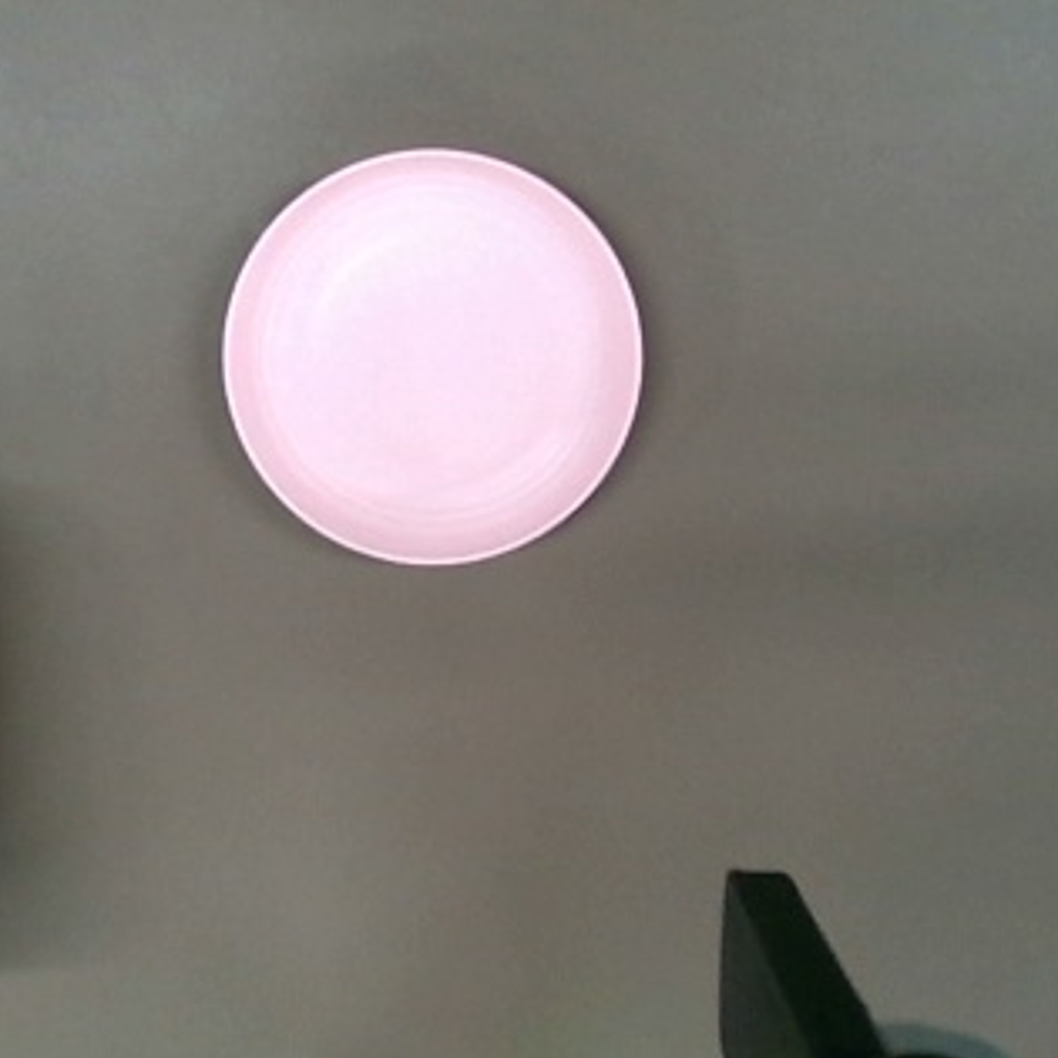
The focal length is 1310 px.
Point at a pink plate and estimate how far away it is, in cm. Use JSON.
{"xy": [434, 327], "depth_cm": 63.3}
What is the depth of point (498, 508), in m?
0.636
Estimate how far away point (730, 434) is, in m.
0.643
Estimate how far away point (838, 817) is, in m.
0.675
